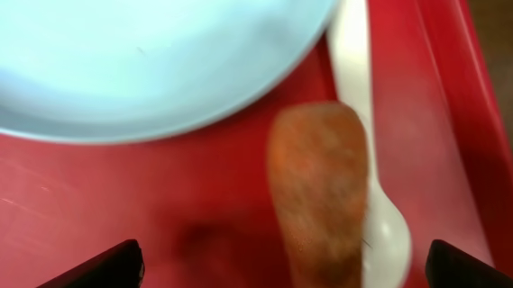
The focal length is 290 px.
**Suppose the planner mirrors the frame horizontally. Which side, left or right, holds the red tray located at <171, 192>?
1) right
2) left**
1

**To set a cup down right next to the red tray located at <171, 192>, which side of the image should it go on, left or right?
1) right
2) left**
2

